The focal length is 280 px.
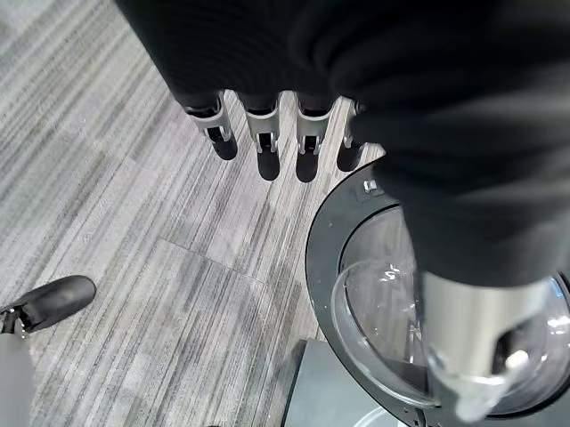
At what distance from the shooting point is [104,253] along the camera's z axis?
19.95 inches

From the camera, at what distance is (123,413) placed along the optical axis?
49.0 cm

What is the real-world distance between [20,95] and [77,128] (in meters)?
0.089

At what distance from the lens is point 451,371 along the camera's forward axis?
0.276ft

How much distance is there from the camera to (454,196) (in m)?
0.054

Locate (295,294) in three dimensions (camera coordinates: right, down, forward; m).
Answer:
(0.010, 0.182, 0.780)

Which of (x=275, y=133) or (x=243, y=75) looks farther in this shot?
(x=275, y=133)

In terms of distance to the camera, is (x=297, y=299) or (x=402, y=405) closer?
(x=402, y=405)

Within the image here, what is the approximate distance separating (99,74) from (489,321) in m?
0.715

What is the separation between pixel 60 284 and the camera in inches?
17.97

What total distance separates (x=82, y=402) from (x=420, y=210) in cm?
61.4

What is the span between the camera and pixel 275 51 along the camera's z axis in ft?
0.211

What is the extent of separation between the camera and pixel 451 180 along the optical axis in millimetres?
54

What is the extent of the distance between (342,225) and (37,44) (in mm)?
622

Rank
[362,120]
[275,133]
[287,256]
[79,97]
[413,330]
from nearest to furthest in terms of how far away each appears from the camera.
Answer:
[362,120], [275,133], [413,330], [79,97], [287,256]

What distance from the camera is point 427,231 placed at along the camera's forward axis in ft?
0.224

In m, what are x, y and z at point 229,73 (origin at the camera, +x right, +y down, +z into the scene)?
(-0.016, -0.041, 0.073)
